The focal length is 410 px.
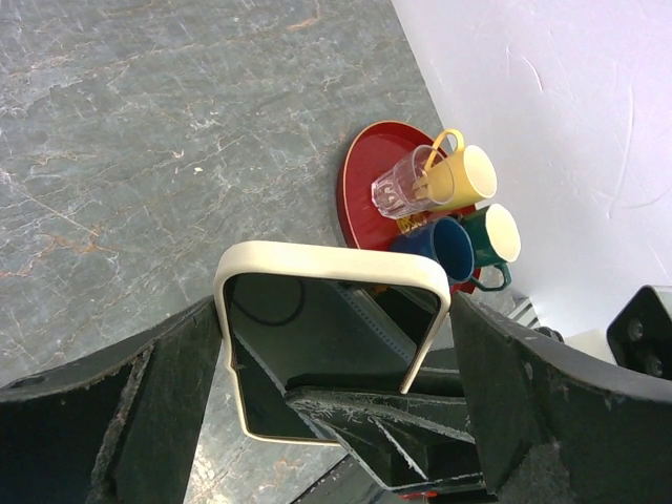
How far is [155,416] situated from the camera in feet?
0.312

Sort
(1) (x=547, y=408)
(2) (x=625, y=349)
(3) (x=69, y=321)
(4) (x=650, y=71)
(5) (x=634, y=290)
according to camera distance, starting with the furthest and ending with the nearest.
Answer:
1. (5) (x=634, y=290)
2. (4) (x=650, y=71)
3. (3) (x=69, y=321)
4. (2) (x=625, y=349)
5. (1) (x=547, y=408)

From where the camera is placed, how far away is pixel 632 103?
59.7 centimetres

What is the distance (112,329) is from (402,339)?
298 millimetres

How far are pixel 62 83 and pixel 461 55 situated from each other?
25.02 inches

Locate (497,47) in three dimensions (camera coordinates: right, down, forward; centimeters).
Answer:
(26.6, -35.3, 70.0)

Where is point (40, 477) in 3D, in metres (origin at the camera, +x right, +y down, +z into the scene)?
(-0.046, 0.034, 0.062)

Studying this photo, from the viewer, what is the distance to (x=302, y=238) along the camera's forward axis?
497mm

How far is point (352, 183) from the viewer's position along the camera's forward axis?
0.571 metres

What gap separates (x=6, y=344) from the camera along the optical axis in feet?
0.992

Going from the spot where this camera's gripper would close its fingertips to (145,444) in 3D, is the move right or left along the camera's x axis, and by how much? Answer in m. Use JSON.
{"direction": "left", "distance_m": 0.042}

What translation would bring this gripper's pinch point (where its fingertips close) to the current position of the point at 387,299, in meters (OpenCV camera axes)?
(0.016, -0.004, -0.021)

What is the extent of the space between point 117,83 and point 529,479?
18.28 inches

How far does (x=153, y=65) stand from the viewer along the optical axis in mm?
432

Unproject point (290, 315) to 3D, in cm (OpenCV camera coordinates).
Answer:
(-1.7, 2.1, 13.8)

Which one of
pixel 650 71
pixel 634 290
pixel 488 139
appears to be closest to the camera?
pixel 650 71

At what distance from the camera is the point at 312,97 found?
0.569 m

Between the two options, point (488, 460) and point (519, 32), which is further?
point (519, 32)

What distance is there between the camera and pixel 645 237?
24.97 inches

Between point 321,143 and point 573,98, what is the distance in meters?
0.415

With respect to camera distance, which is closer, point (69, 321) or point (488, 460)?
point (488, 460)

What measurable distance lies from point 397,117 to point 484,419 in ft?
2.071

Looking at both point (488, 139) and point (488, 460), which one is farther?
point (488, 139)

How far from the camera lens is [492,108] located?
2.404 feet

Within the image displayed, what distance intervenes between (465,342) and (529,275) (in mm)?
716

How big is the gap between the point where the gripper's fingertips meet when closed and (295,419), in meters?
0.085

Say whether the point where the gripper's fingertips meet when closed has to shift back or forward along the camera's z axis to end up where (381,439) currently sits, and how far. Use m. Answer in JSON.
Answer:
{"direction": "forward", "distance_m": 0.045}
